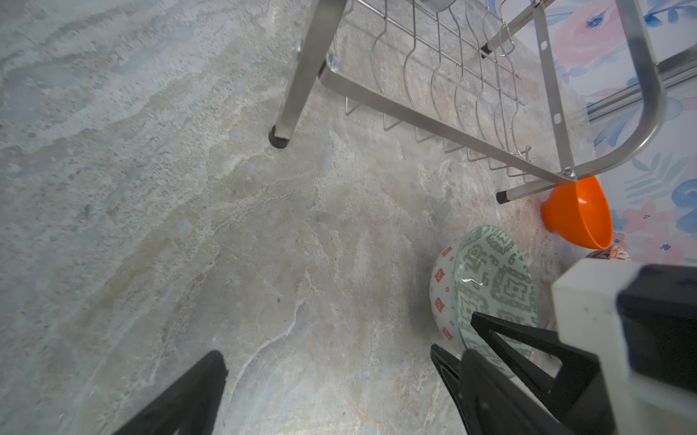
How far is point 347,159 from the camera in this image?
0.226 m

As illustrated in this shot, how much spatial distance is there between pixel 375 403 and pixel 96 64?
0.292 m

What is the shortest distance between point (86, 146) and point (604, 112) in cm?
95.3

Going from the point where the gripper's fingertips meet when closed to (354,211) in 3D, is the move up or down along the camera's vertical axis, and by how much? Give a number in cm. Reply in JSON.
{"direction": "up", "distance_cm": 5.9}

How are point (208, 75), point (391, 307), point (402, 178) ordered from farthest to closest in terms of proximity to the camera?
point (402, 178)
point (391, 307)
point (208, 75)

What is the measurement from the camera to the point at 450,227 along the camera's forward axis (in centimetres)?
27.7

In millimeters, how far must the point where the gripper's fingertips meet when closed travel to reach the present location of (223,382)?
47

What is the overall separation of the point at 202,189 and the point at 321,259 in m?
0.097

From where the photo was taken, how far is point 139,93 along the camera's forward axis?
15.8 cm

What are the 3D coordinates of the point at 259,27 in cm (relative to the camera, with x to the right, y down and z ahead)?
(-7.1, -15.5, 20.7)

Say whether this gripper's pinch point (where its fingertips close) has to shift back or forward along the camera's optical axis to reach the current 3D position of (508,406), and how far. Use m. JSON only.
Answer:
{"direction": "back", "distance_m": 0.027}

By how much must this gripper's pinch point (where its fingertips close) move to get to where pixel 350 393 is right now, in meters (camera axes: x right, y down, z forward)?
(0.006, 0.074, 0.093)

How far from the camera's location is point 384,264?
22.5cm

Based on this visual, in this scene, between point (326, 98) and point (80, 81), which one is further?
point (326, 98)

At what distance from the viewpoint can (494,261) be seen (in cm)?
24.7

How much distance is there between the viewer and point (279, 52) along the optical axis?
0.695ft

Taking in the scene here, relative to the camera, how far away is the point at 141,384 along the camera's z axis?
133mm

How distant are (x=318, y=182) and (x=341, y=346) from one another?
0.125 m

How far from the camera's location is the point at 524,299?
0.773 ft

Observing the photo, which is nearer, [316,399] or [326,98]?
[316,399]

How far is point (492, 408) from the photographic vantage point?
0.075m

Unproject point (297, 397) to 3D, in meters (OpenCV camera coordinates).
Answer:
(-0.032, 0.115, 0.170)

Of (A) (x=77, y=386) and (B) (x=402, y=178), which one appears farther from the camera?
(B) (x=402, y=178)

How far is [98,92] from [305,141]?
131 mm

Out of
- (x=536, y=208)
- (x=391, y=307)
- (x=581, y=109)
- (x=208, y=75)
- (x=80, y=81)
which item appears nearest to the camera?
(x=80, y=81)

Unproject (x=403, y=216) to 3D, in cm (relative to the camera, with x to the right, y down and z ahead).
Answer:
(6.1, -0.4, 24.6)

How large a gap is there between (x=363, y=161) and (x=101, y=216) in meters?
0.191
